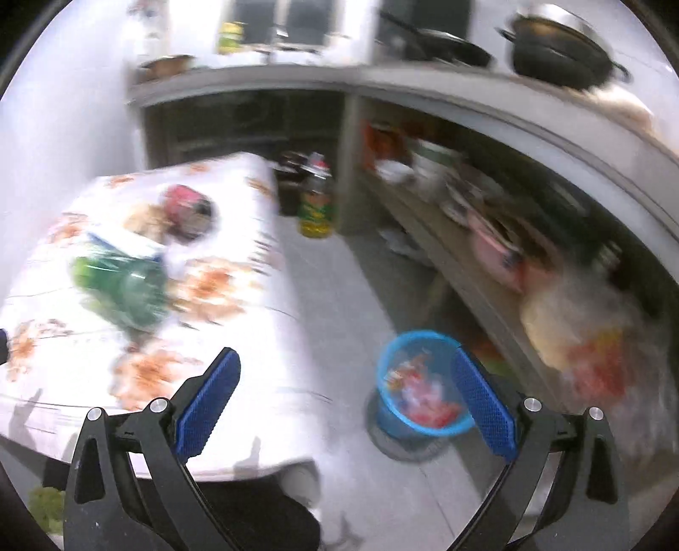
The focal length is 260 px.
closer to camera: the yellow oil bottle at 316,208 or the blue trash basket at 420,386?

The blue trash basket.

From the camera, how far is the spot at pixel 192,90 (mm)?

Roughly 728 mm.

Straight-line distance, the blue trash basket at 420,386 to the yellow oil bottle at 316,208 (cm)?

Roughly 81.9 cm.

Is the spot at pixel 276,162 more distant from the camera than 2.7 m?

No.

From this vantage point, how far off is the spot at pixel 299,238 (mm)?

Roughly 1170 mm.

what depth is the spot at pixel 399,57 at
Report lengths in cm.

Roughly 82.2 cm.

